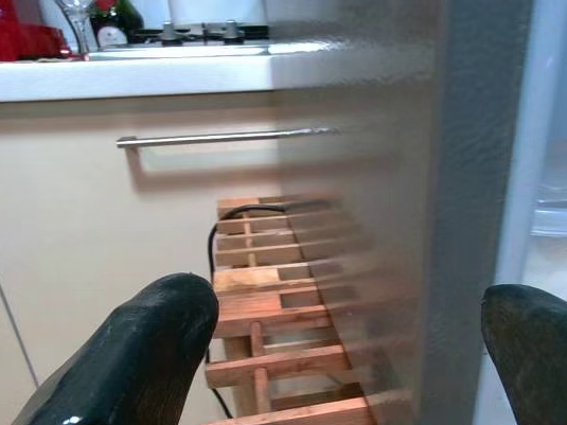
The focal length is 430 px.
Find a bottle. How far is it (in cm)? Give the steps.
Location: (117, 20)
Edge pixels: (91, 23), (143, 23)
Apparent span = 143 - 91 = 52 px
True span ≈ 10.0 cm
Distance from the camera = focal length * true span / apparent span = 430 * 10.0 / 52 = 82.7 cm
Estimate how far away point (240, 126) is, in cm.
53.3
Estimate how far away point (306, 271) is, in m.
0.36
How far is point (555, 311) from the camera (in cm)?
7.7
